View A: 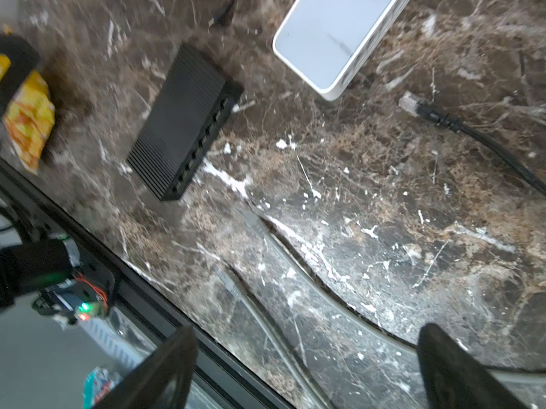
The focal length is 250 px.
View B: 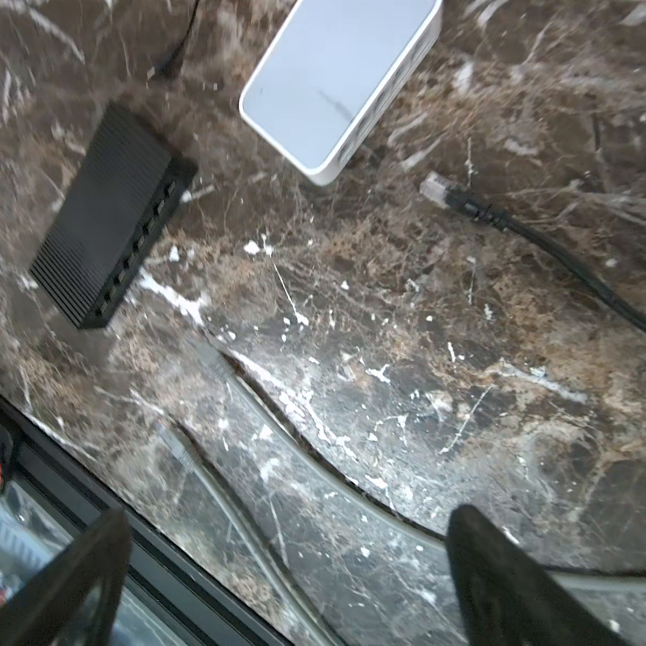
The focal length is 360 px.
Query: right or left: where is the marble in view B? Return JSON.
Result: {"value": "right"}
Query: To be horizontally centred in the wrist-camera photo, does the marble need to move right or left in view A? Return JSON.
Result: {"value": "left"}
